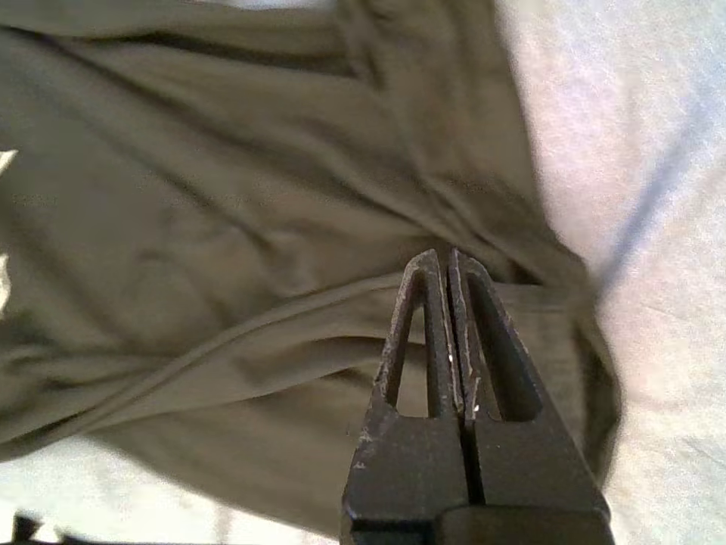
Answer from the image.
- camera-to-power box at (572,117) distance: Power box not visible
- depth at the garment at (216,249): 23.9 centimetres
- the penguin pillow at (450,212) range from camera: Not in frame
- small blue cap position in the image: No small blue cap in this image
